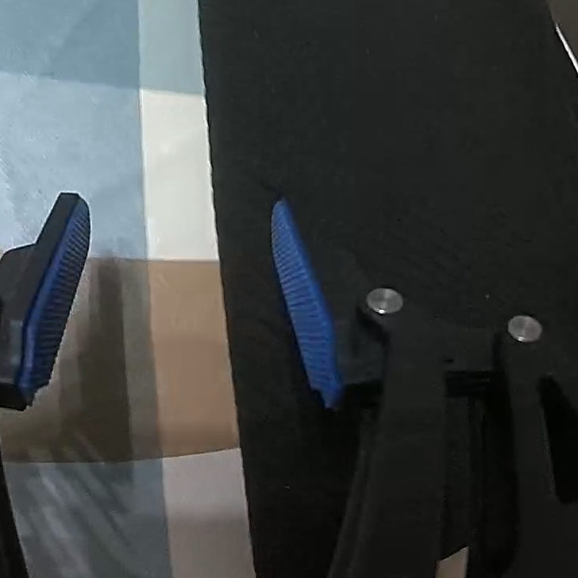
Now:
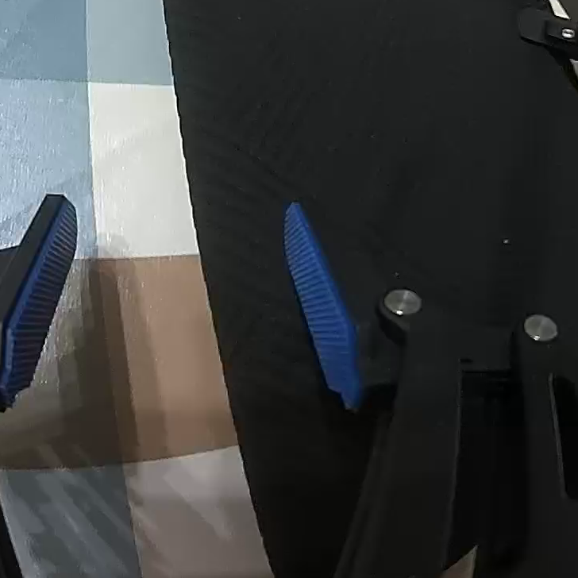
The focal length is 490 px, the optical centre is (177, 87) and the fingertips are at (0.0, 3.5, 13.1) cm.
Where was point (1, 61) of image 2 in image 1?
[55, 61]
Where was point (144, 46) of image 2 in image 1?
[192, 59]
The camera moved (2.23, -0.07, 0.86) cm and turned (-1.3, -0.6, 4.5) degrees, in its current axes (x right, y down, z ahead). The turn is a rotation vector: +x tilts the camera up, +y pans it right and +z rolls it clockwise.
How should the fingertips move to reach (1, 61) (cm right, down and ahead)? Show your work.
Same point in image 1: (55, 61)
Lens distortion: too large to triangulate
Depth ≈ 19.1 cm
Right of the camera ≈ -7.2 cm
Down from the camera ≈ -1.1 cm
From the fingertips = (right, down, depth) - fingertips = (-7.2, -1.1, 19.1) - (0.0, 3.5, 13.1) = (-7.2, -4.6, 6.0) cm
Between the fingers? no
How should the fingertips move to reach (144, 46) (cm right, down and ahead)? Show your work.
Same point in image 1: (192, 59)
Lens distortion: small
Without the rotation = (192, 59) rotated by (1.3, 0.6, -4.5) degrees = (194, 47)
Parallax in x = 194 - 144 = 50 px
Pixels from centre = 194 - 177 = 17 px
Depth = (focal length · move right - pixels from centre · move ahead) / parallax = (490 · 2.23 - 17 · 0.86) / 50 = (1092.7 - 14.62) / 50 = 1078.08 / 50 = 21.6 cm
Right of the camera = (x - centre x) · depth / focal length = (144 - 177) · 21.6 / 490 = -1.5 cm
Down from the camera = (y - centre y) · depth / focal length = (46 - 87) · 21.6 / 490 = -1.8 cm
From the fingertips = (right, down, depth) - fingertips = (-1.5, -1.8, 21.6) - (0.0, 3.5, 13.1) = (-1.5, -5.3, 8.5) cm
Between the fingers? no
